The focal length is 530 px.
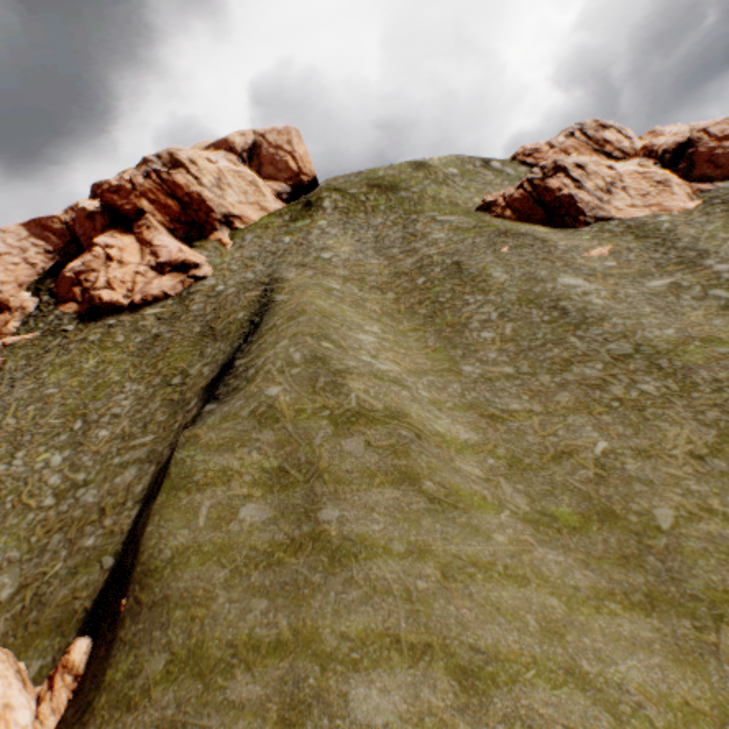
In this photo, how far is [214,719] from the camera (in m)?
12.1

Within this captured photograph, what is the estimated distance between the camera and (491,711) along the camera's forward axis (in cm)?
1160

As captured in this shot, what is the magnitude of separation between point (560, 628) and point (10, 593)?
24.6 meters

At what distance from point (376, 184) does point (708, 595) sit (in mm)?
55381

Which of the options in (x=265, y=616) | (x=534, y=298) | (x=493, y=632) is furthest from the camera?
(x=534, y=298)

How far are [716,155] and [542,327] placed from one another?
95.9 ft

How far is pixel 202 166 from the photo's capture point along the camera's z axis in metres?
58.5

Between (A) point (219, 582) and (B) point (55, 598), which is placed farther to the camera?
(B) point (55, 598)

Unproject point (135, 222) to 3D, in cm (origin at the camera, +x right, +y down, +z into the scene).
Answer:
(-2397, -1493, 5475)

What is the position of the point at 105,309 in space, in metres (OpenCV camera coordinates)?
(-23.76, -5.12, 48.23)

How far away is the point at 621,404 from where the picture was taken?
23.1 m

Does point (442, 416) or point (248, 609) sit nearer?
point (248, 609)

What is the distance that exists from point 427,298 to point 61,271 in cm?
4201

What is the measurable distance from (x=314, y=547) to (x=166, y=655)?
4758mm

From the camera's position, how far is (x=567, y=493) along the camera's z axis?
19248 mm

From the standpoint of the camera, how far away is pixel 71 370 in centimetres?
4193

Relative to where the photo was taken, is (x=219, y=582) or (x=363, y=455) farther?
(x=363, y=455)

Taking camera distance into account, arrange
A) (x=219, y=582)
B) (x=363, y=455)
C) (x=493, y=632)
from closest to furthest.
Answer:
(x=493, y=632) → (x=219, y=582) → (x=363, y=455)

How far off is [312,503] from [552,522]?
818cm

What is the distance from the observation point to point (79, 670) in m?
16.2

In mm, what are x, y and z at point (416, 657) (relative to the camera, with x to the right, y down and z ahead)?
(1242, 7033, 12781)

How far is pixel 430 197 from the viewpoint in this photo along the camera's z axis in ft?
186

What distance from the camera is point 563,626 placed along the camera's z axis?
14.0m
